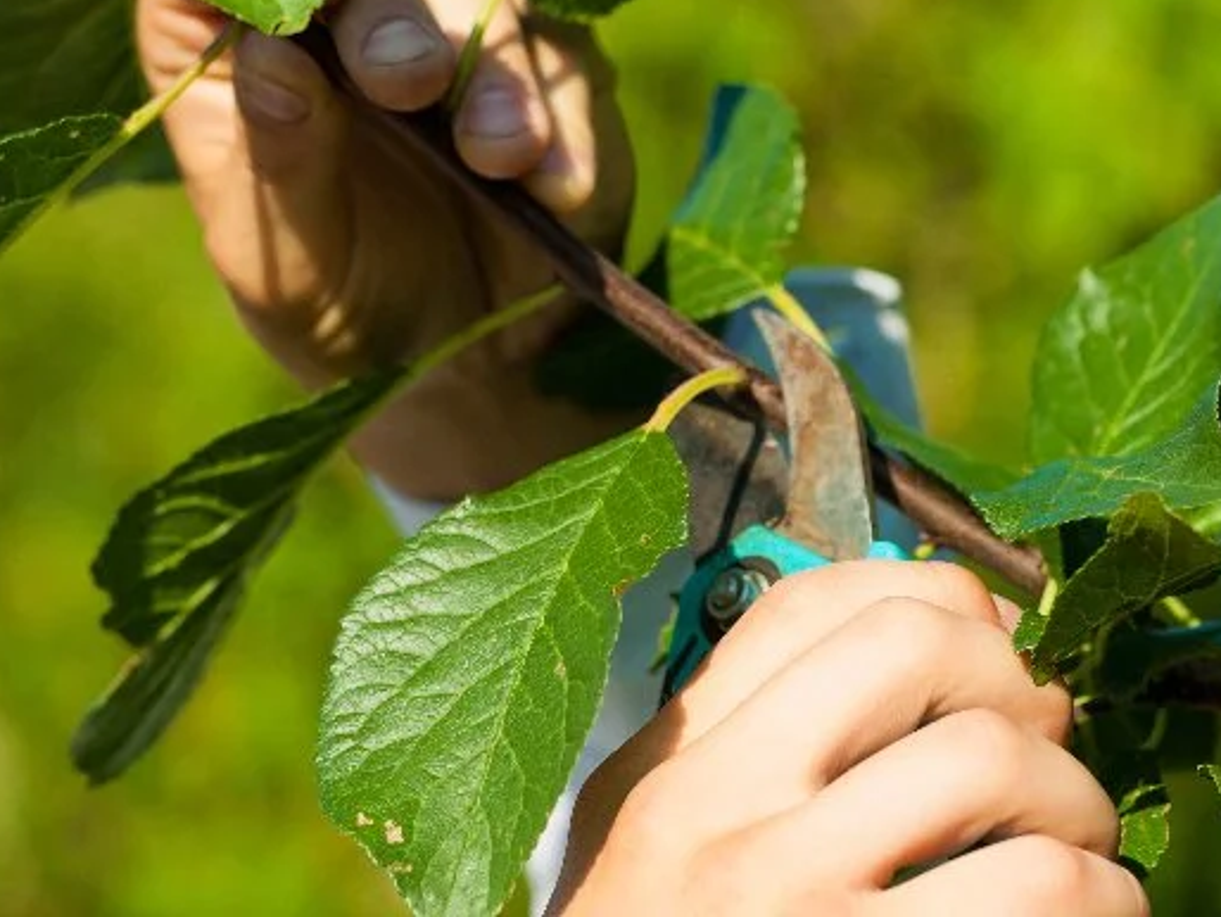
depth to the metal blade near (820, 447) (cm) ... 67.9
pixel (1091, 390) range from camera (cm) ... 71.9
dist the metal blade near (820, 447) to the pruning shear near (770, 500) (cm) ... 4.0
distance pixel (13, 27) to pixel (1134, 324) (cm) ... 24.1
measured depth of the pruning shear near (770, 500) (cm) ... 71.6
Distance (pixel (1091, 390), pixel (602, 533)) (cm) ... 12.9
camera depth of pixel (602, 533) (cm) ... 63.4
